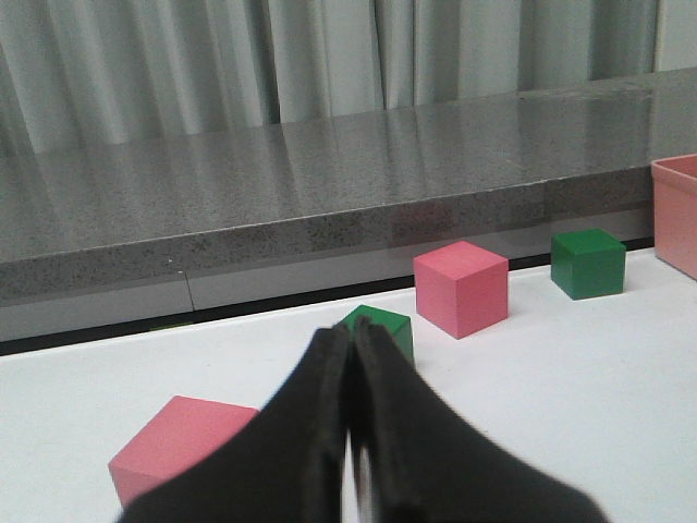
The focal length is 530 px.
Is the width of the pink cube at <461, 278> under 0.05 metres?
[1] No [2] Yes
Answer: [1]
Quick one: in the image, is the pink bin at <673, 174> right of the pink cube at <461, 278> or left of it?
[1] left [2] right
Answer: [2]
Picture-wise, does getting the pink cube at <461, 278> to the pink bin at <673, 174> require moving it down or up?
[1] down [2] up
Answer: [2]
